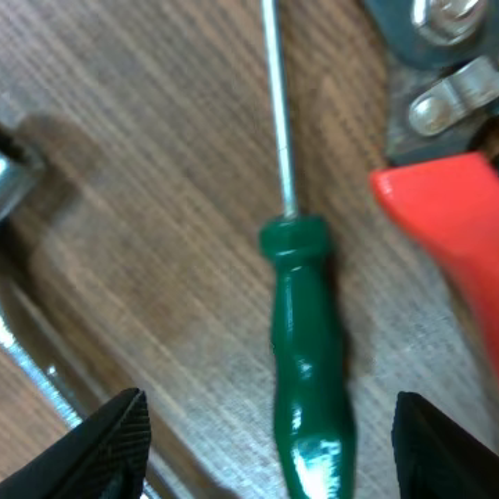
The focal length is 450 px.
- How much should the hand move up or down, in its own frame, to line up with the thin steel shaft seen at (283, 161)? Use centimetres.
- Up 4.8 cm.
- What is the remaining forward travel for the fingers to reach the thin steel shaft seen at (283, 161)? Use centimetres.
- 2.5 cm.
